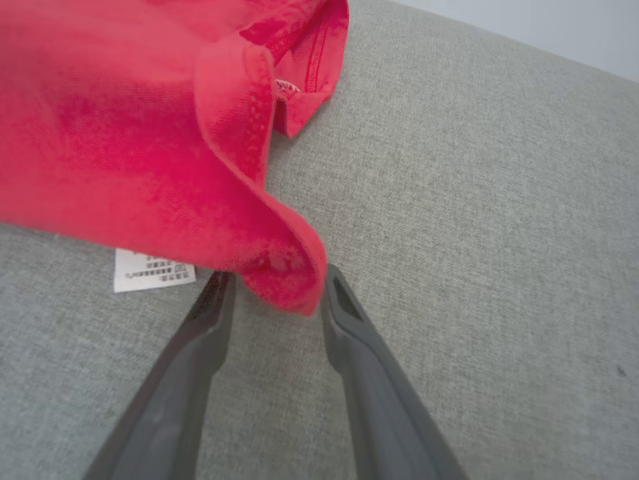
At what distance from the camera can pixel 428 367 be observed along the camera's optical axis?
10.8 centimetres

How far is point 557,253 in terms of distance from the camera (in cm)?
14.1

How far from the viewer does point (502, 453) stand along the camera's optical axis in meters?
0.101

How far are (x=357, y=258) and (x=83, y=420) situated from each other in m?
0.097

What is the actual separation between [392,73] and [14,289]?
0.193 metres

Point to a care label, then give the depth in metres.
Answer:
(154,270), 0.101 metres

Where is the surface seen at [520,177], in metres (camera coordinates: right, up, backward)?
(0.093, 0.029, -0.159)

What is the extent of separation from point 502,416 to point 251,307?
0.280ft

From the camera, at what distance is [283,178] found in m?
0.128

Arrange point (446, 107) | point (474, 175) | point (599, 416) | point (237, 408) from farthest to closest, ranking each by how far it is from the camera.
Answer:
1. point (446, 107)
2. point (474, 175)
3. point (599, 416)
4. point (237, 408)

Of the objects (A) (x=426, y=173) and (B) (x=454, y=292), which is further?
(A) (x=426, y=173)

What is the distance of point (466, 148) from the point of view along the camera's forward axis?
16.1 centimetres

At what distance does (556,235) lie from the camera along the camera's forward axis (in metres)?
0.146

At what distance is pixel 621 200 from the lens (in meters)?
0.170

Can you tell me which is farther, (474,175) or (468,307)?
(474,175)

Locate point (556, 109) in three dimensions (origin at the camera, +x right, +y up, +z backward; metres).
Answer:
(0.139, 0.077, -0.201)

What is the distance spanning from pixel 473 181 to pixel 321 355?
103mm

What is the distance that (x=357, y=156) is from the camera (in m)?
0.142
